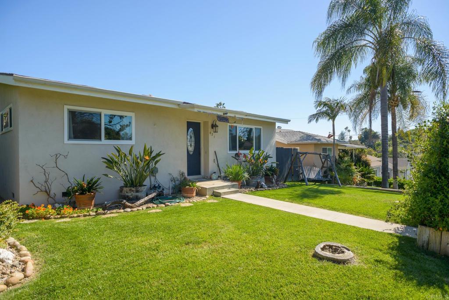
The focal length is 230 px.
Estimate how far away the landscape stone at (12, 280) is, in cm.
281.1
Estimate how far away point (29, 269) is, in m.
3.033
